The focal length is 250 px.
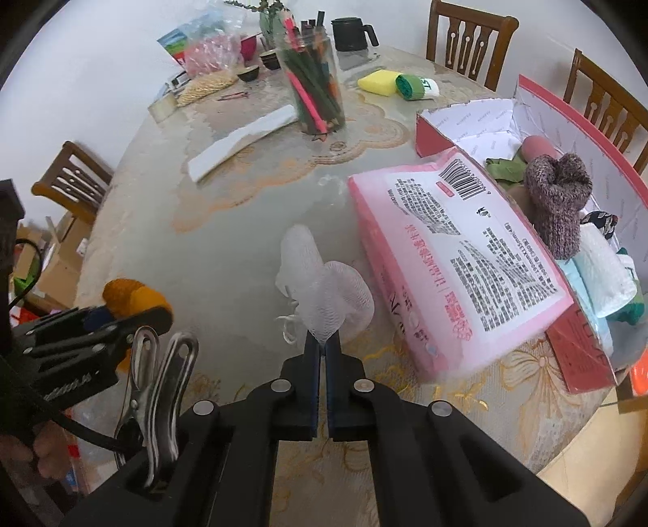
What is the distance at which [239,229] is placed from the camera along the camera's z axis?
0.738ft

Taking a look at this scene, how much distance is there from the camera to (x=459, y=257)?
110 millimetres

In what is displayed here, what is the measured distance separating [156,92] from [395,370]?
4.316 feet

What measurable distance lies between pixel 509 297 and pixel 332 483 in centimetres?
15.0

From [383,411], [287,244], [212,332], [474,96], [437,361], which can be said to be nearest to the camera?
[383,411]

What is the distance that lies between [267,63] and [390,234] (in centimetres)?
64.2

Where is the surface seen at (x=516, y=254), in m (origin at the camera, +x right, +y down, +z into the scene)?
(0.108, -0.010, 0.110)

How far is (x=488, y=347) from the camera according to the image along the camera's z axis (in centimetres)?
8.8

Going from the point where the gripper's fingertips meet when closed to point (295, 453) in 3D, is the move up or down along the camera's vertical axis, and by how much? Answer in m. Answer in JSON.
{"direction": "down", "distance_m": 0.081}

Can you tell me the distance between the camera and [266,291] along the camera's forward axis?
0.620 feet

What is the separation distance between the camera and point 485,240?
12.0 centimetres

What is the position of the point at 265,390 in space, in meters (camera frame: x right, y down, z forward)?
(-0.020, 0.040, 0.075)

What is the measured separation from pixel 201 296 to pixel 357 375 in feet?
0.55

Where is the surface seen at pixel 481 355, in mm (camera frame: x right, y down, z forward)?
(68, 36, 88)

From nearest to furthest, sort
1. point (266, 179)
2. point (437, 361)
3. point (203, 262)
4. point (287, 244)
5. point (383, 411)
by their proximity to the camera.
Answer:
point (383, 411) < point (437, 361) < point (287, 244) < point (203, 262) < point (266, 179)

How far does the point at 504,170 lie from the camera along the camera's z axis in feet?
0.59

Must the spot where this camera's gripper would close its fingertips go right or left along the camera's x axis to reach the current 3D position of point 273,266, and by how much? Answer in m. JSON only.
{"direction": "left", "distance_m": 0.042}

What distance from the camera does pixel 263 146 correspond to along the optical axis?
11.32 inches

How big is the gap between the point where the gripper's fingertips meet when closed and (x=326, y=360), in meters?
0.04

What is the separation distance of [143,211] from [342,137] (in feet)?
0.98

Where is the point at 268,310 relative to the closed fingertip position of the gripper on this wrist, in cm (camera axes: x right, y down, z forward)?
(-4.3, -0.8, 5.2)

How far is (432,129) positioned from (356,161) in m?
0.09

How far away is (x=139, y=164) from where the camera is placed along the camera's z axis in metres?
0.39

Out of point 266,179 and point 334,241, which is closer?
point 334,241

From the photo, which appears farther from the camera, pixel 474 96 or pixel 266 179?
pixel 474 96

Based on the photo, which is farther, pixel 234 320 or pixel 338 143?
pixel 338 143

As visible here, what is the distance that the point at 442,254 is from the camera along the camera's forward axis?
0.11 m
